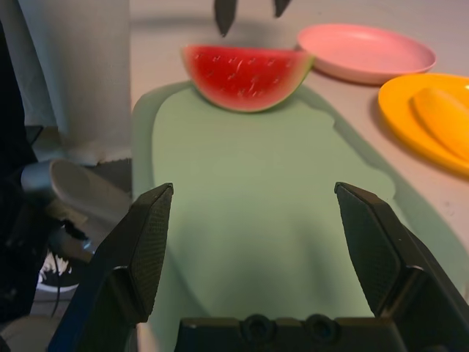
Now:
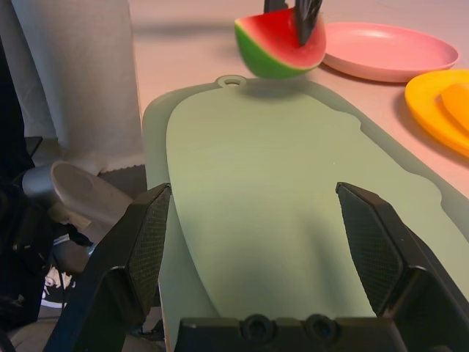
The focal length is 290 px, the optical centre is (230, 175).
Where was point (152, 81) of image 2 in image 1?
[143, 78]
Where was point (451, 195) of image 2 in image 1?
[404, 191]
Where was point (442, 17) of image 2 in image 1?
[432, 19]
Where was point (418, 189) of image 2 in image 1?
[375, 185]
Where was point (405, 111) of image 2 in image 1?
[379, 112]
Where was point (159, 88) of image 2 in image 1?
[150, 85]
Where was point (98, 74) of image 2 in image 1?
[98, 65]
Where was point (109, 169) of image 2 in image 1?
[108, 160]
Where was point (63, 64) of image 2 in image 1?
[63, 55]
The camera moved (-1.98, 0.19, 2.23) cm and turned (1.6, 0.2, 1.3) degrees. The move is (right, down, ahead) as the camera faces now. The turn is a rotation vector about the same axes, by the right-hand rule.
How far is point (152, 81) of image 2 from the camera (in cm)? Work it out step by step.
Match in image 1: (143, 78)
Lens distortion: small
Corrected for the turn = (143, 78) rotated by (-1.6, -0.2, -1.3) degrees = (141, 89)
Parallax in x = 141 − 152 = -11 px
Pixels from centre = 141 − 230 = -89 px
Depth = (focal length × move right − pixels from centre × move ahead) ÷ parallax = (290 × (-1.98) − (-89) × 2.23) ÷ (-11) = (-574.2 − (-198.47)) ÷ (-11) = -375.73 ÷ (-11) = 34.2 cm
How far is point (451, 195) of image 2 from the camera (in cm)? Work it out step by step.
Match in image 1: (404, 191)
Lens distortion: small
Corrected for the turn = (404, 191) rotated by (-1.6, -0.2, -1.3) degrees = (403, 195)
Parallax in x = 403 − 451 = -48 px
Pixels from centre = 403 − 230 = 173 px
Depth = (focal length × move right − pixels from centre × move ahead) ÷ parallax = (290 × (-1.98) − 173 × 2.23) ÷ (-48) = (-574.2 − 385.79) ÷ (-48) = -959.99 ÷ (-48) = 20.0 cm
